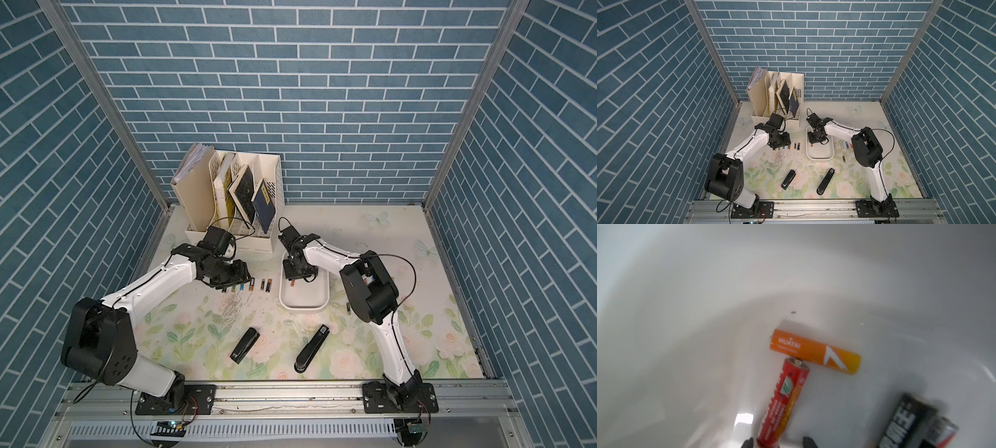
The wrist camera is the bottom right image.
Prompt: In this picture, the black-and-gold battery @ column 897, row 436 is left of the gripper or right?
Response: Right.

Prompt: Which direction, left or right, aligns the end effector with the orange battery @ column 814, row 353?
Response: Right.

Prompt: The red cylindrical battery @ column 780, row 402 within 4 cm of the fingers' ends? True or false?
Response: True.

